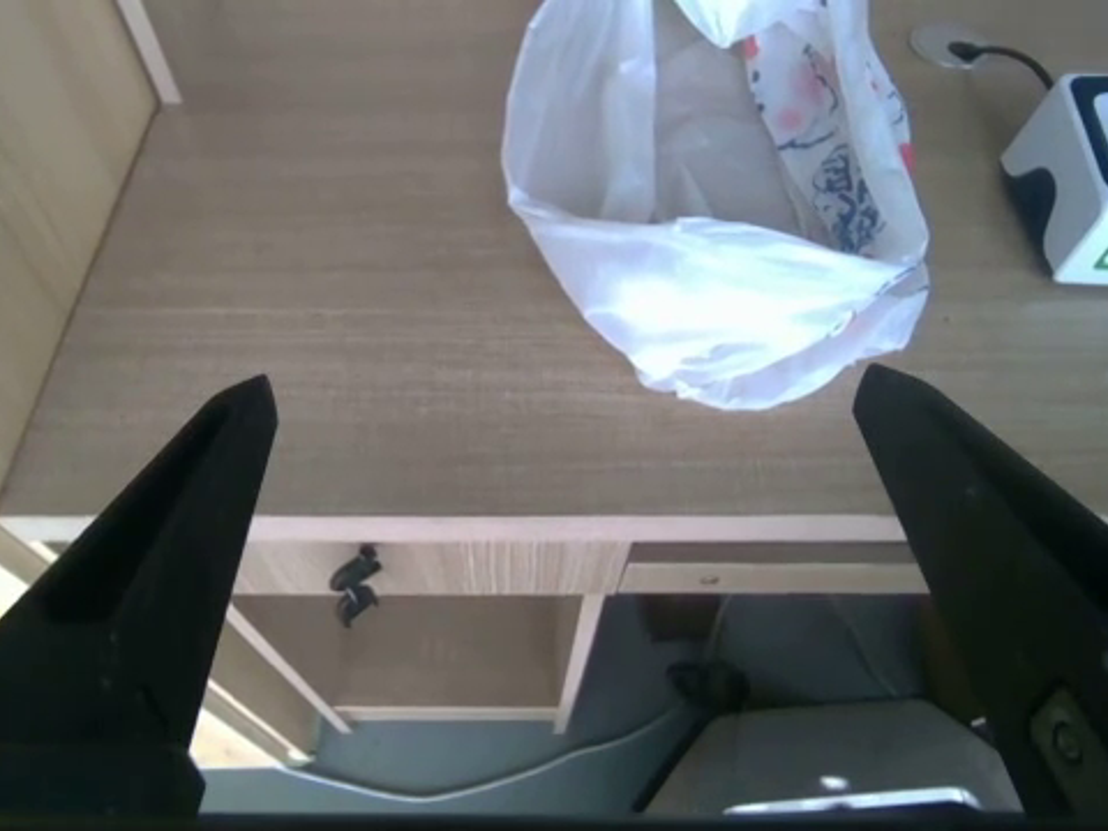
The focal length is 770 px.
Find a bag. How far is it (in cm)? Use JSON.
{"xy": [709, 151], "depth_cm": 49.2}
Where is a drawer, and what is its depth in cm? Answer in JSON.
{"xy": [285, 566], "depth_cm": 44.3}
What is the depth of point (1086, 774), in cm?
8.0
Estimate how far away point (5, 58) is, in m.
0.37
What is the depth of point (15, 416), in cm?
37.5
